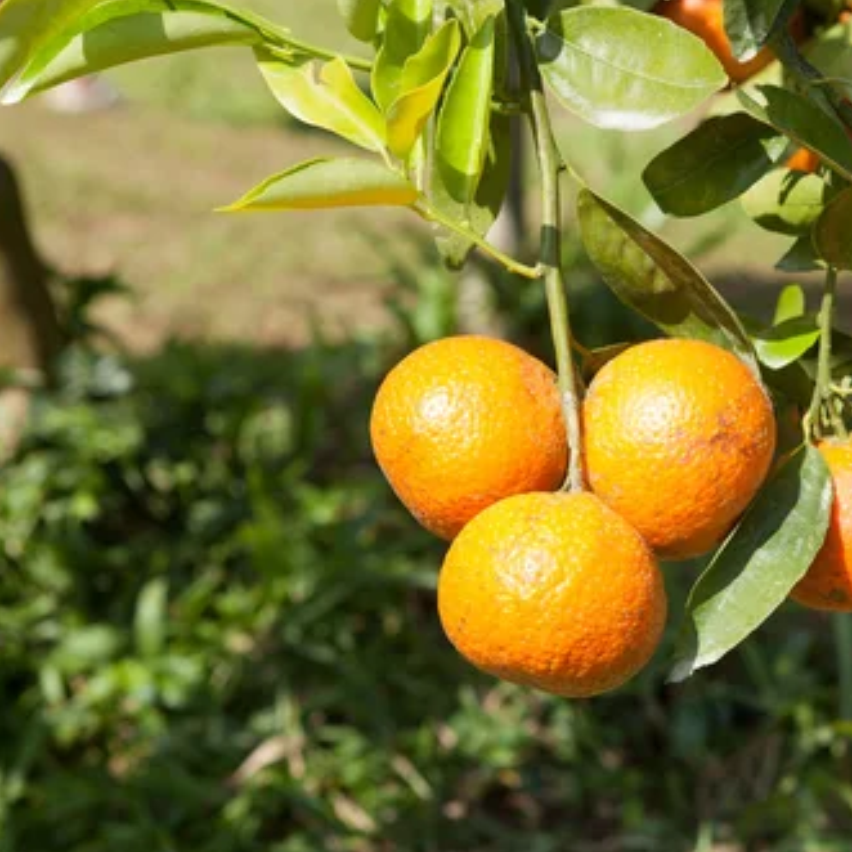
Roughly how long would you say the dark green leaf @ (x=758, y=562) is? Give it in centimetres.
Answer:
8.3 centimeters
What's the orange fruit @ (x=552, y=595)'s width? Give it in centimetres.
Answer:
6.8 centimeters
